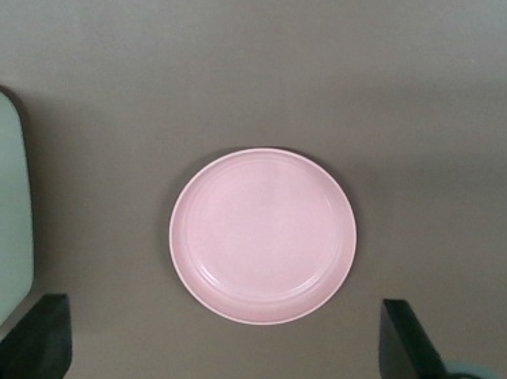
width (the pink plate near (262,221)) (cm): 20.3
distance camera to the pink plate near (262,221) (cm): 58.0
